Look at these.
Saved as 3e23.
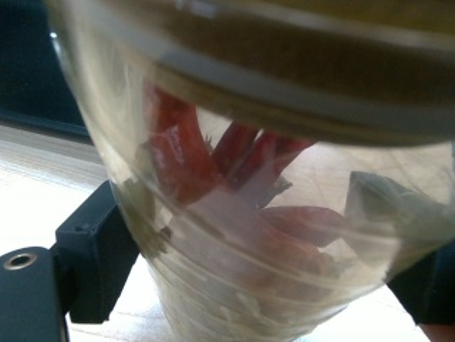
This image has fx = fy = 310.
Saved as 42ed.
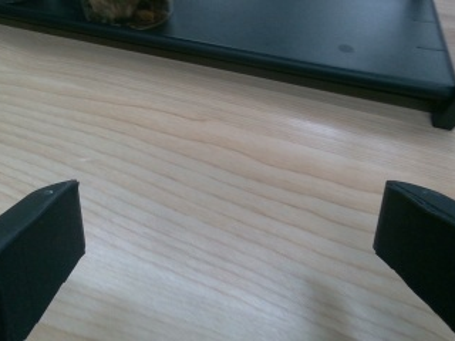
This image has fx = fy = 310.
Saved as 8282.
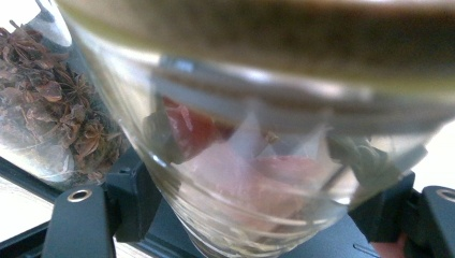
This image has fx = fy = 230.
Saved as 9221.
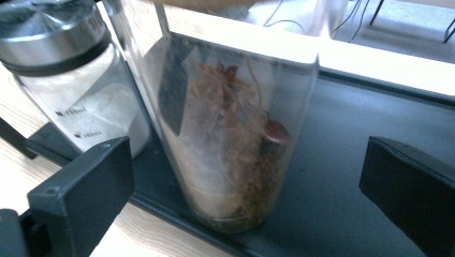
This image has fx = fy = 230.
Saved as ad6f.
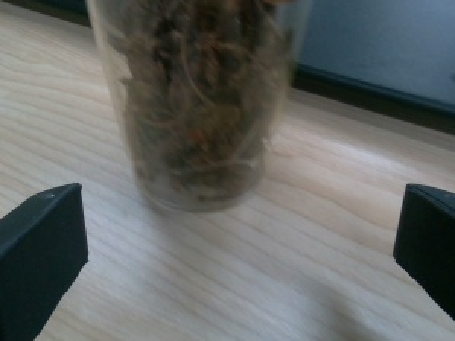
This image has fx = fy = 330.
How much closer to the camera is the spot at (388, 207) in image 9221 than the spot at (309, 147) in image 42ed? 8.3 centimetres
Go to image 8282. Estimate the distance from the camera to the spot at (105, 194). 6.6 centimetres
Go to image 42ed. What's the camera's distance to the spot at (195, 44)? 18.9 centimetres
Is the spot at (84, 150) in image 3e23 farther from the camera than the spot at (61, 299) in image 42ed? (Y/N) Y
